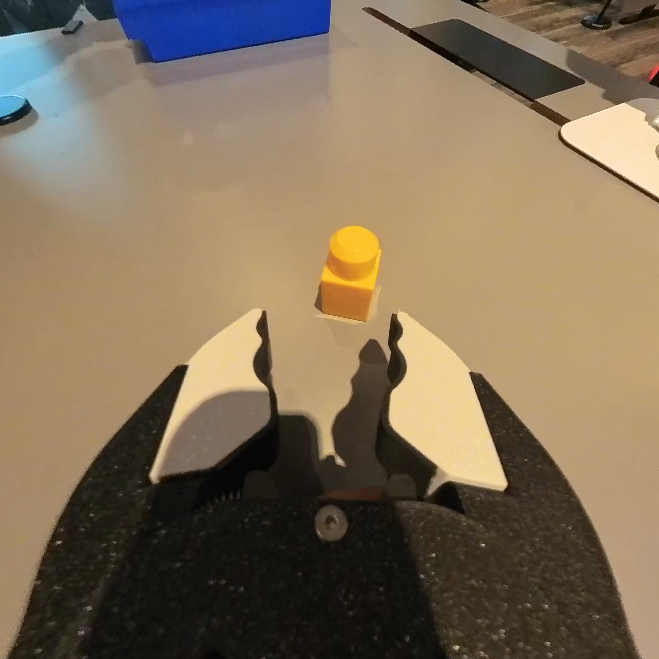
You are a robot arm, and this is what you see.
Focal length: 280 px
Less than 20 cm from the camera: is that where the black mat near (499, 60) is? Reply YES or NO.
NO

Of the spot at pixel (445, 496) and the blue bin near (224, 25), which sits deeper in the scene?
the blue bin near (224, 25)

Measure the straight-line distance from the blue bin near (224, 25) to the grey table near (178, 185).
approximately 30.1 cm

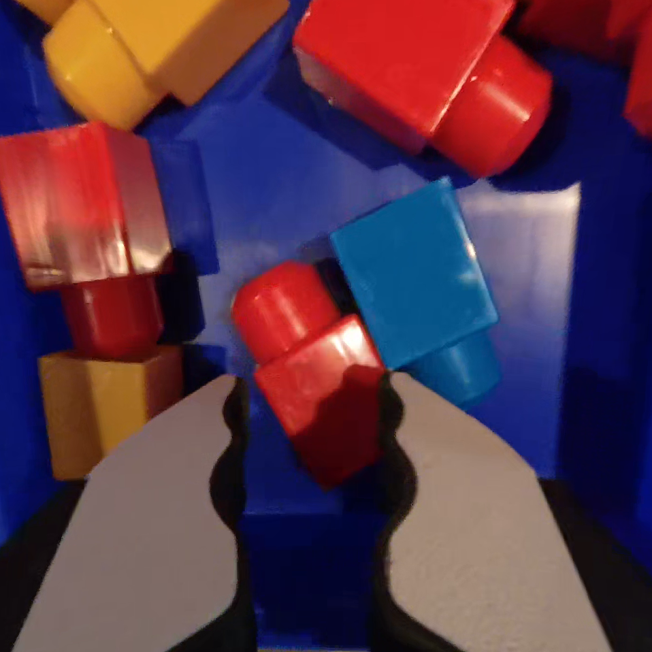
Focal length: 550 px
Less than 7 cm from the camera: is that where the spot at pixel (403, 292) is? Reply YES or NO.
NO

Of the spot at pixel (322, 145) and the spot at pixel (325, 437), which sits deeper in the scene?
the spot at pixel (322, 145)

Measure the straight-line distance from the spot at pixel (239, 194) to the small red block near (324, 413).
approximately 7.5 cm

